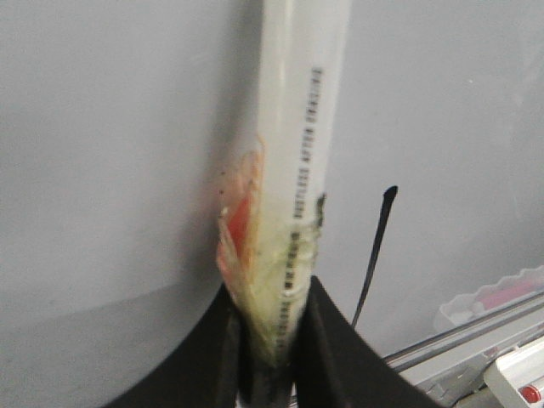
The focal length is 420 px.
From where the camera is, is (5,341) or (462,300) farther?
(462,300)

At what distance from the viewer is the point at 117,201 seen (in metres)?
0.089

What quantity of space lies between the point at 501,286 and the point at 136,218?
22.2 cm

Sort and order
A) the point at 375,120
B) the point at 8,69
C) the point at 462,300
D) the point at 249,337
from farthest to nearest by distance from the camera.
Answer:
1. the point at 462,300
2. the point at 375,120
3. the point at 249,337
4. the point at 8,69

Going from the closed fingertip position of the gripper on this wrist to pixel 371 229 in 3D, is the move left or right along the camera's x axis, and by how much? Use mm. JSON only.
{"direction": "right", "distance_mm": 34}

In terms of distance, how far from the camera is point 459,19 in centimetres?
10.1

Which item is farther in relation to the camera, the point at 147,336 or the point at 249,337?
the point at 147,336

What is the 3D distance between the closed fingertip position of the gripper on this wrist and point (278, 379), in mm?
27

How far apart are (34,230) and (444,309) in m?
0.200

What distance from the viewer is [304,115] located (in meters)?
0.073

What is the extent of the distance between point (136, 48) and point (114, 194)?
0.102 ft

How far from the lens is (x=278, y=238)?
0.261ft

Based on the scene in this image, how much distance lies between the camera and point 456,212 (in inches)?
6.25

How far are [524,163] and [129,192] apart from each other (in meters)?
0.143

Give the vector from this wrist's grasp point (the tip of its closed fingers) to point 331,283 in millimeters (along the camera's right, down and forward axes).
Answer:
(22, 2, 35)

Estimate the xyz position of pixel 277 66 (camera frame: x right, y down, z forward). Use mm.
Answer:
(1, -21, 73)

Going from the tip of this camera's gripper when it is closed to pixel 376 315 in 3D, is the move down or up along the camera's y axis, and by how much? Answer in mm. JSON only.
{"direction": "down", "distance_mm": 24}

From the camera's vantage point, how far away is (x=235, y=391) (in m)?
0.068

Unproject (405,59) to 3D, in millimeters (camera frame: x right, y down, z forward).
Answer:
(32, -30, 100)

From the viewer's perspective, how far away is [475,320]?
25.7 cm

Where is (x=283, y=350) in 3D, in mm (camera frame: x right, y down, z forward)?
(2, 35, 89)

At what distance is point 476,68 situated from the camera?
0.373 feet

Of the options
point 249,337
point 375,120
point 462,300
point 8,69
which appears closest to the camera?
point 8,69

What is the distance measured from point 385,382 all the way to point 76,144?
0.068 metres

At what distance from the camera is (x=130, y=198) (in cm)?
9.0

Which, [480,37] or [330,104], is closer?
[330,104]

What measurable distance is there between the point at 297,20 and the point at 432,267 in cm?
14.1
